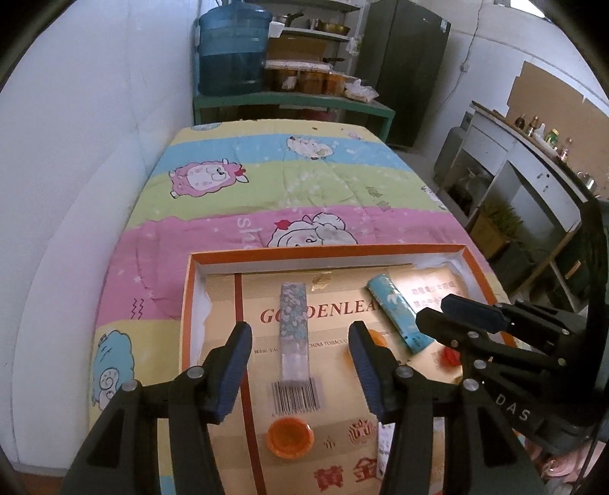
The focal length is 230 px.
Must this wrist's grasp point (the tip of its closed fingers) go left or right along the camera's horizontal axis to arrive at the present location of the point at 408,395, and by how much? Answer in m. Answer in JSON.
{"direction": "right", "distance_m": 0.035}

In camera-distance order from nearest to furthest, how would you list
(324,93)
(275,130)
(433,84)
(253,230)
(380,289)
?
1. (380,289)
2. (253,230)
3. (275,130)
4. (324,93)
5. (433,84)

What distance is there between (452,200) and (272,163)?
1.37 metres

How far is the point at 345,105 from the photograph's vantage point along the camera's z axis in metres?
0.75

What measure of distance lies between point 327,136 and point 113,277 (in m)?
0.47

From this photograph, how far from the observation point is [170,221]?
0.24m

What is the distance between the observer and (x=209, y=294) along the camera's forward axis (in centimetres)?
19.0

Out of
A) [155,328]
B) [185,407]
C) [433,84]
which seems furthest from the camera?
[433,84]

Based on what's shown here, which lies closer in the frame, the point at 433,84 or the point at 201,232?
the point at 201,232

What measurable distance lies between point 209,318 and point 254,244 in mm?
91

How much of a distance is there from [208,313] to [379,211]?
0.807 ft

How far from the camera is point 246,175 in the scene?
315 mm

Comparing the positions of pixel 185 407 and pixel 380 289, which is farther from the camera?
pixel 380 289

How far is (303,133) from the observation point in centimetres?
45.2

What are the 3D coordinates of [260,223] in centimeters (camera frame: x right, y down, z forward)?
(-4.6, -4.6, 25.4)

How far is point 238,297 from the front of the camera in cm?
19.2

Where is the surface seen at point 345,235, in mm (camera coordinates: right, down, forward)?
(49, -34, 260)

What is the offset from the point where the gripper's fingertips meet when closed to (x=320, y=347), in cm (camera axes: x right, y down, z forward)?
(1.4, 2.9, 4.3)

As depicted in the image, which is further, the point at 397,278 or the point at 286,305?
the point at 397,278

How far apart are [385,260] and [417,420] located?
19.0 centimetres

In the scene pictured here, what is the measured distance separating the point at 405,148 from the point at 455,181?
3.034 ft

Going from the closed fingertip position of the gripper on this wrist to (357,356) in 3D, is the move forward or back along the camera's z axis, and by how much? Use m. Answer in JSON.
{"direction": "back", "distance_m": 0.030}

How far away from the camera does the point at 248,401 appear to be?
0.14m

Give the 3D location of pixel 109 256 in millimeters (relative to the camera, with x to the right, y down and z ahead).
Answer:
(-227, -11, 206)

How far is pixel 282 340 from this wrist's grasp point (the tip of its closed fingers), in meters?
0.03

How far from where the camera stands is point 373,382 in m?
0.08

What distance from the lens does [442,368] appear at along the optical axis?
17.0 cm
